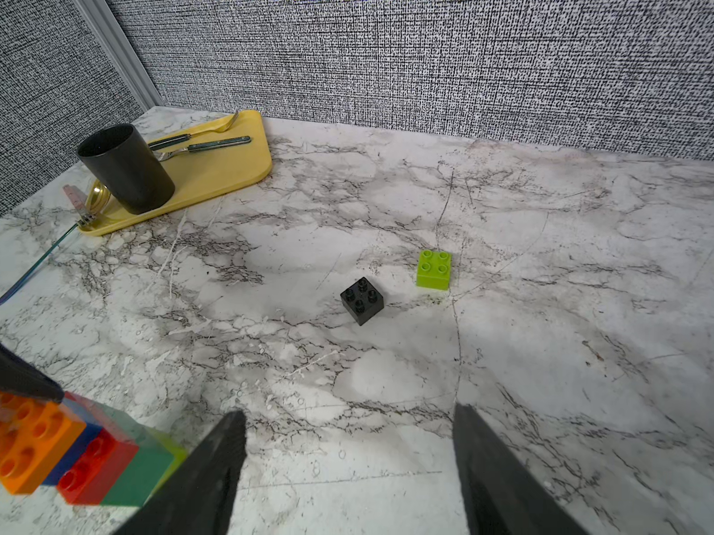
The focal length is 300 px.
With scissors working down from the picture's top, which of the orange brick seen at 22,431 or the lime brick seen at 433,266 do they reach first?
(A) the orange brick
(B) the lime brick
B
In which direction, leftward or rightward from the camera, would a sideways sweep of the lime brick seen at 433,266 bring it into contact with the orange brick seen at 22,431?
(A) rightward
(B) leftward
B
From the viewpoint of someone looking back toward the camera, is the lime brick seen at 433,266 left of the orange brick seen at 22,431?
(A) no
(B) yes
B
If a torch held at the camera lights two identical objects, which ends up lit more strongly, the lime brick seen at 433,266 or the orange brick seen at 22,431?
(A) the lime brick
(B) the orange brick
B
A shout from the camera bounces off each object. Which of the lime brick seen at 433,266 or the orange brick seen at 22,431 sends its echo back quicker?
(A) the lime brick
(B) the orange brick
B
